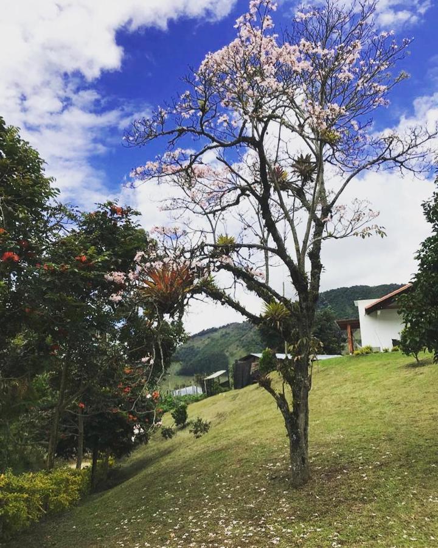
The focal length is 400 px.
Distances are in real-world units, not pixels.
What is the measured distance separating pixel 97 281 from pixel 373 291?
56819 mm

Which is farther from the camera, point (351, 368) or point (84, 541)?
point (351, 368)

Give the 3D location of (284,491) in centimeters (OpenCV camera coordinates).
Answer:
(107, 353, 650)

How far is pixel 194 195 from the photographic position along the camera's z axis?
857 centimetres

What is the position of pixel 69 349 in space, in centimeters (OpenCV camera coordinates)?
(-351, 176, 934)

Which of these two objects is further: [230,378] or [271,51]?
[230,378]

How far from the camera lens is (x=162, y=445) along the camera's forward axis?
19.7 meters

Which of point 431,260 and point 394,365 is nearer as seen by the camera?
point 431,260

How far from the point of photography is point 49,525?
8992 millimetres

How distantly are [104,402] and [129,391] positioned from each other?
0.77m

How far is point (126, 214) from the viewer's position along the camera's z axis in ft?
32.0

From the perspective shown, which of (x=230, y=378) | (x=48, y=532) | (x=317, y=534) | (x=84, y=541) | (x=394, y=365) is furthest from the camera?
(x=230, y=378)

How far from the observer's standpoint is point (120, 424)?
1450 cm

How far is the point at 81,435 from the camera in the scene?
13.5 meters

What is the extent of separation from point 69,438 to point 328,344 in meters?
25.2

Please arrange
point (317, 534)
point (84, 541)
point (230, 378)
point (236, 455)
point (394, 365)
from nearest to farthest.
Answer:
point (317, 534), point (84, 541), point (236, 455), point (394, 365), point (230, 378)

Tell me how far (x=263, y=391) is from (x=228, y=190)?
15484 millimetres

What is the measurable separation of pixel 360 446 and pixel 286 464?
1545 millimetres

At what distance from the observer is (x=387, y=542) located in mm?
4410

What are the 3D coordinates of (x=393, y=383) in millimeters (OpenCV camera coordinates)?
(6235, 3928, 14266)

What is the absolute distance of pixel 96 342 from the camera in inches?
366

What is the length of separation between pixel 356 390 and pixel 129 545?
37.2ft

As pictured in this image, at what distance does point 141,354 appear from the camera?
1137cm
